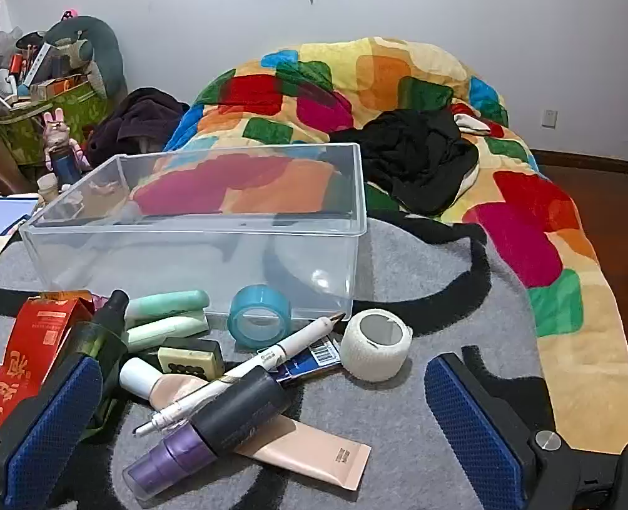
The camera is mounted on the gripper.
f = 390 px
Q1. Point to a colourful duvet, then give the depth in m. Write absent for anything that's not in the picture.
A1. (393, 85), 0.87m

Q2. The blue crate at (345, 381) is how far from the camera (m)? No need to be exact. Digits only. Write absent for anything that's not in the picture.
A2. absent

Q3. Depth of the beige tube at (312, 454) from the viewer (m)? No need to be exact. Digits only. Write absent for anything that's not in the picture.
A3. 0.17

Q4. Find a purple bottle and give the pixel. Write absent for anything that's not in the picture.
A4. (206, 435)

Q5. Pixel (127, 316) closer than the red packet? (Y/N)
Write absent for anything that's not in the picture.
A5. N.

